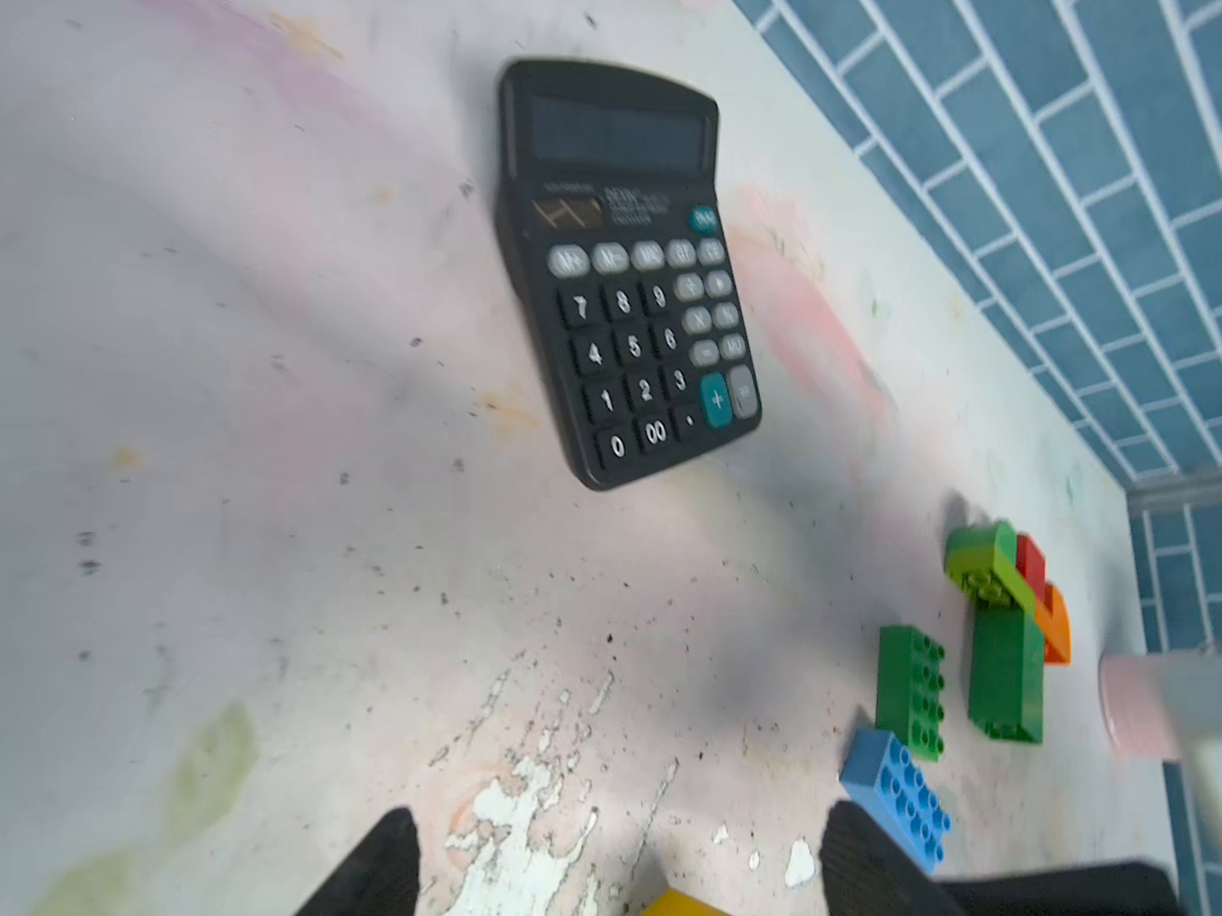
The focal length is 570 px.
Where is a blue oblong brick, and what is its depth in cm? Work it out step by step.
Location: (896, 794)
Edge pixels: (851, 745), (944, 838)
Size in the image = √((944 − 851)² + (838 − 745)²) = 132 px
True size ≈ 6.8 cm
Distance from the camera = focal length × true size / size in the image = 570 × 6.8 / 132 = 29.4 cm
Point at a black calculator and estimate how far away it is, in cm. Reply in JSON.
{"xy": [622, 273], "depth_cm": 23.3}
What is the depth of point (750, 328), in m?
0.319
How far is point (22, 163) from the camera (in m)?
0.146
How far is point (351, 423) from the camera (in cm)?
18.1
